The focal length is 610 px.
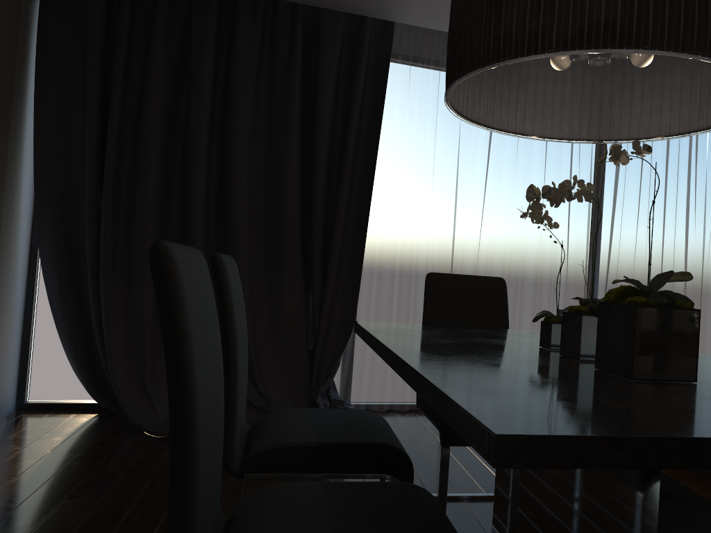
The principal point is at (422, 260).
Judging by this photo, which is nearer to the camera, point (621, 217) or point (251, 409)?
point (251, 409)

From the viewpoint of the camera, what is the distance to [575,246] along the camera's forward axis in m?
4.64

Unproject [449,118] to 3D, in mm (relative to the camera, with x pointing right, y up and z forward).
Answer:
(193, 1016, 4363)

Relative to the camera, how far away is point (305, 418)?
72.2 inches

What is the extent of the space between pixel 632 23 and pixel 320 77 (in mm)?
2928

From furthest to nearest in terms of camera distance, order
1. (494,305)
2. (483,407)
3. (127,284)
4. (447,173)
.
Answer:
(447,173) > (127,284) > (494,305) > (483,407)

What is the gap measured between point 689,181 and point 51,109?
4.51 m

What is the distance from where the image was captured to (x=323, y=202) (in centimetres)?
391

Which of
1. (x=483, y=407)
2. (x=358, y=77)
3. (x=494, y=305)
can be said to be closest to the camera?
(x=483, y=407)

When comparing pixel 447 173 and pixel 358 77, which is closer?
pixel 358 77

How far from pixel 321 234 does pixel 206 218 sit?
0.70 m

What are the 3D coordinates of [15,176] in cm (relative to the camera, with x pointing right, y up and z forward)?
(-219, 45, 329)

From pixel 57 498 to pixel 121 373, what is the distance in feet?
3.67

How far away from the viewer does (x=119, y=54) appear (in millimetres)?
3494

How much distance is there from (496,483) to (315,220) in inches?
91.1

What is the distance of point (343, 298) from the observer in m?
4.00

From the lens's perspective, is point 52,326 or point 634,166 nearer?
point 52,326

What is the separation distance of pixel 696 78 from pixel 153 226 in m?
3.04

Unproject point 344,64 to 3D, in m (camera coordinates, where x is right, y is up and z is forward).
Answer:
(-0.51, 1.28, 3.99)

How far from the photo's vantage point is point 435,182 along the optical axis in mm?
4343

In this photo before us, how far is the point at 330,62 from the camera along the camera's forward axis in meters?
3.86

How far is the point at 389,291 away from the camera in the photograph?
13.7 ft

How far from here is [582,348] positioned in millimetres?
1482
